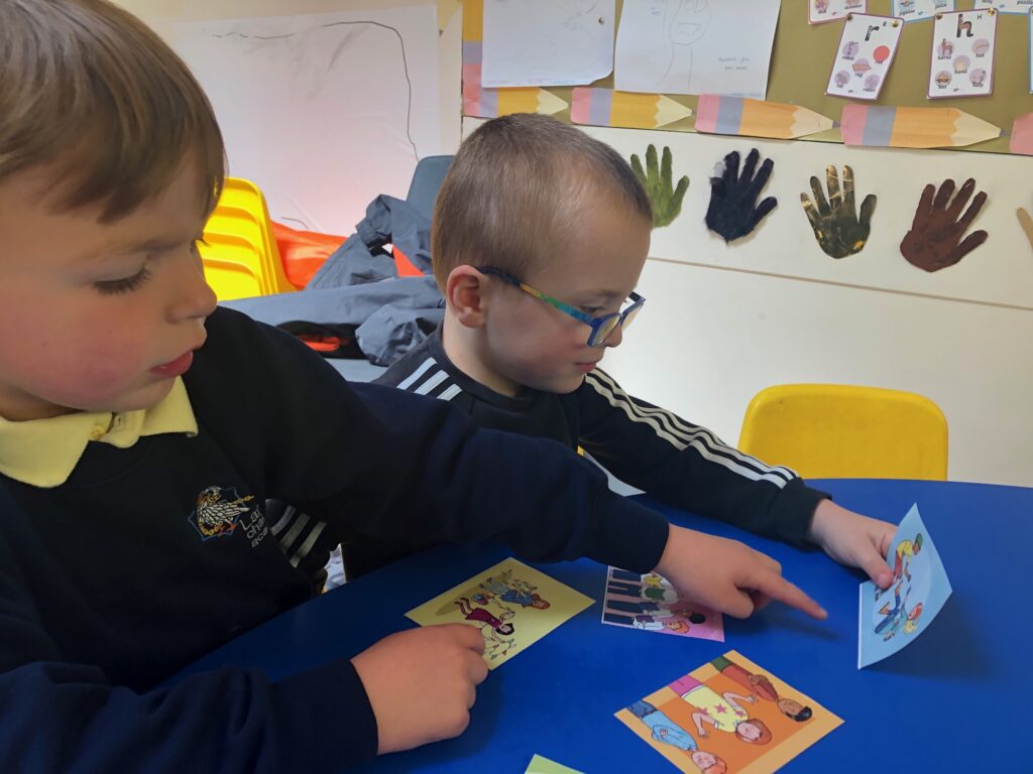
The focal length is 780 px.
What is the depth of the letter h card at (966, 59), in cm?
175.1
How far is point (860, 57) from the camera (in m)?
1.833
